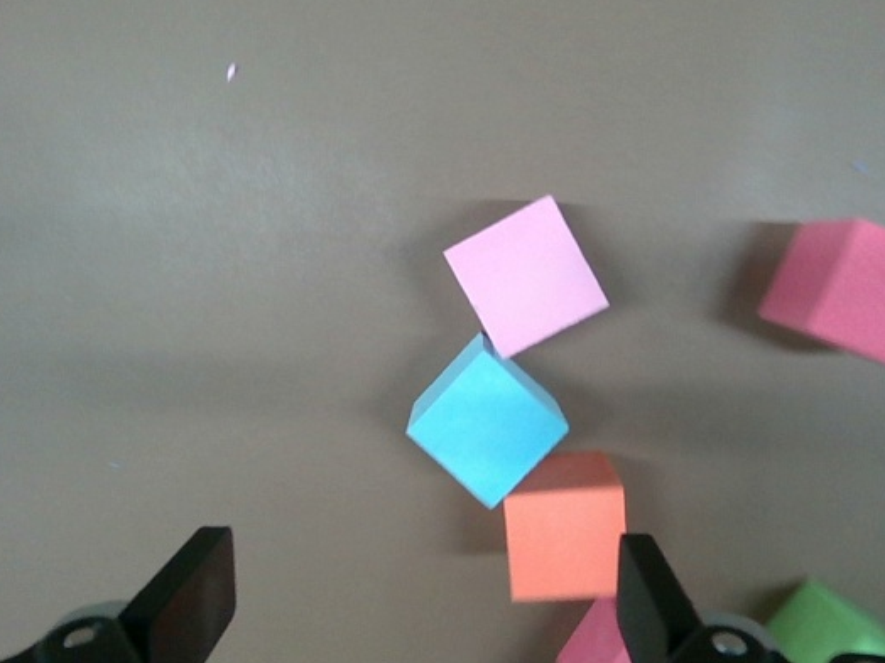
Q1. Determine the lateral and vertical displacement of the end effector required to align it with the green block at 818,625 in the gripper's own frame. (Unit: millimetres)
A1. right by 213, down by 133

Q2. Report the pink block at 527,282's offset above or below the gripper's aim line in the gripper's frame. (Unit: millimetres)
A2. up by 66

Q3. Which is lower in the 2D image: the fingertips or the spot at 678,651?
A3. the spot at 678,651

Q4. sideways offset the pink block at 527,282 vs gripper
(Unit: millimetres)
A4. right by 39

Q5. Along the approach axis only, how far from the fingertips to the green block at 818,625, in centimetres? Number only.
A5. 20.1

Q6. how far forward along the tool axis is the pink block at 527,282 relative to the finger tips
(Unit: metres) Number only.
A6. 0.162

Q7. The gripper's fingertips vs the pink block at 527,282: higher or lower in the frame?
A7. lower

